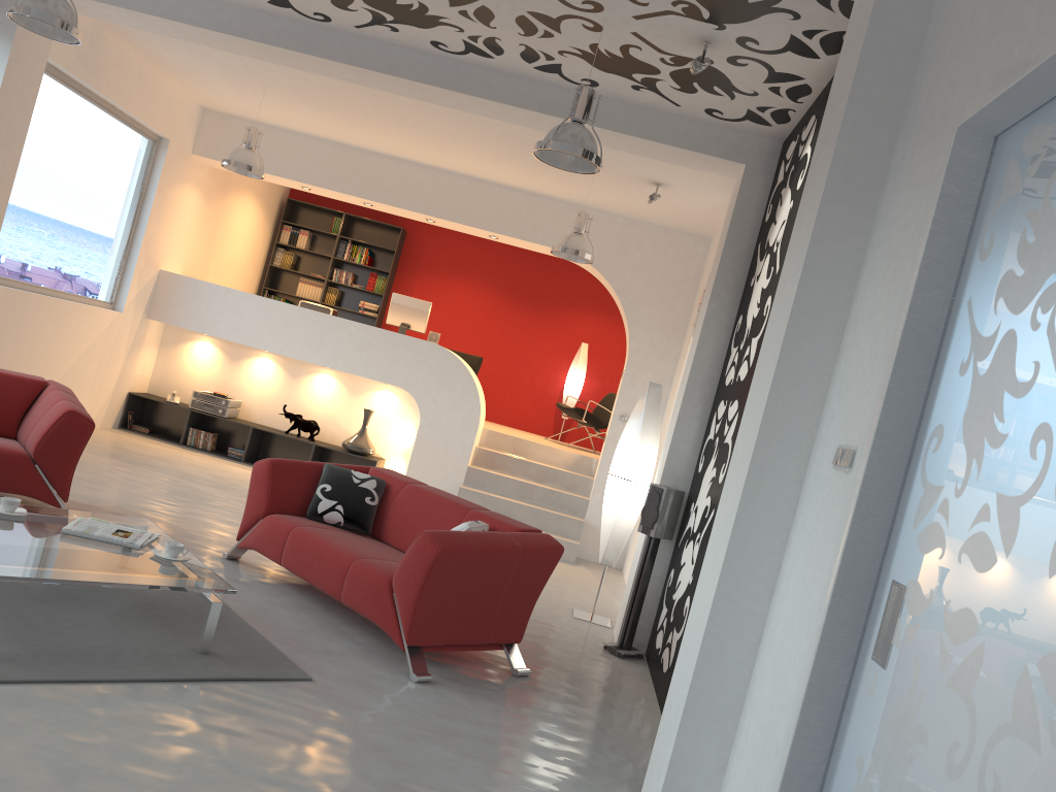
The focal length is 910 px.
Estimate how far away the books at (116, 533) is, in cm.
426.5
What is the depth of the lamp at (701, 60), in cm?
487.0
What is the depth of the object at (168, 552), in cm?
417.8
